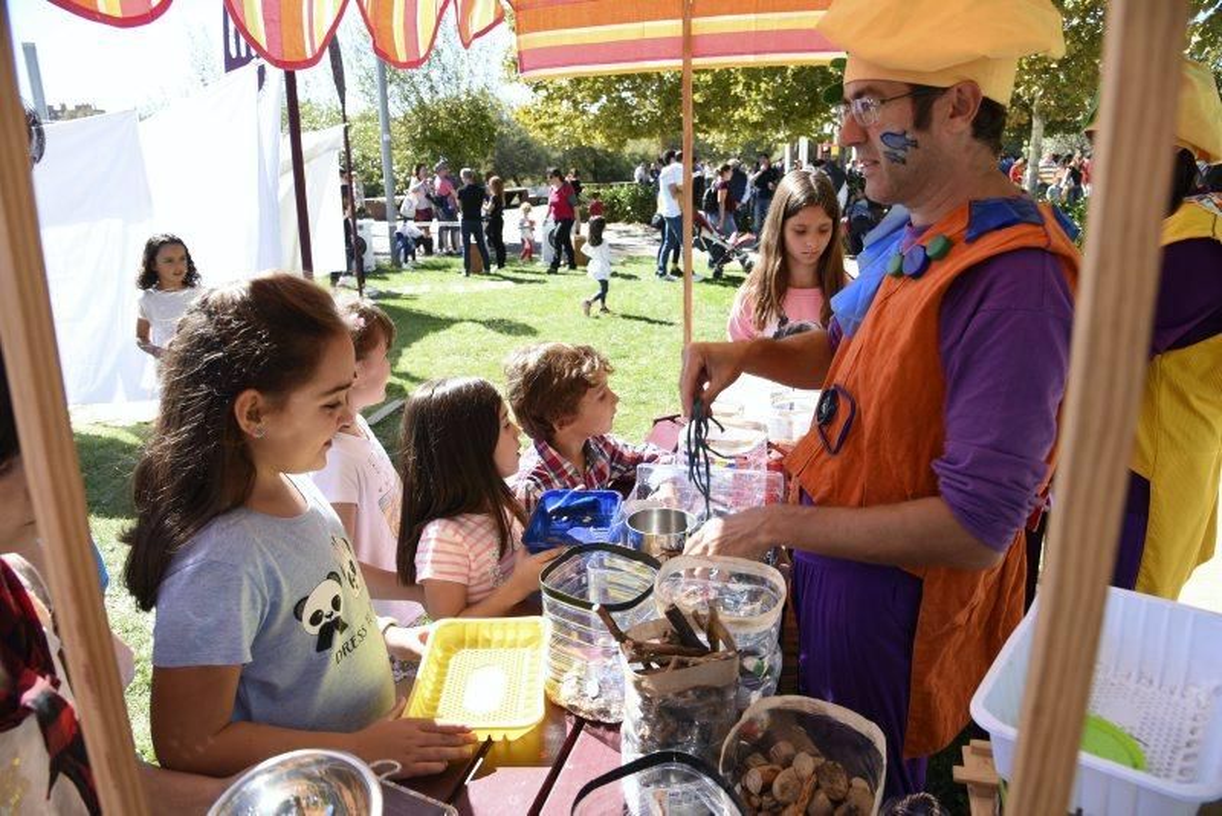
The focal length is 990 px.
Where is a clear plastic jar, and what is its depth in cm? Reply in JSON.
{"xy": [587, 631], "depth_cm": 121.0}
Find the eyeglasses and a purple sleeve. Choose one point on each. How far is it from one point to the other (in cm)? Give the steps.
Eyeglasses: at (872, 106), depth ≈ 127.3 cm
Purple sleeve: at (1001, 387), depth ≈ 108.5 cm
Gap across the image ≈ 37.8 cm
Depth gap = 127.3 − 108.5 = 18.8 cm
Straight-line distance = √(gap across the image² + depth gap²) = √(37.8² + 18.8²) = 42.2 cm
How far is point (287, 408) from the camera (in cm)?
125.0
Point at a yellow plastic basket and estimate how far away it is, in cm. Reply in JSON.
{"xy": [484, 676], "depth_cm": 129.8}
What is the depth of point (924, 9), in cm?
121.1
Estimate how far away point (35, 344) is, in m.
0.603
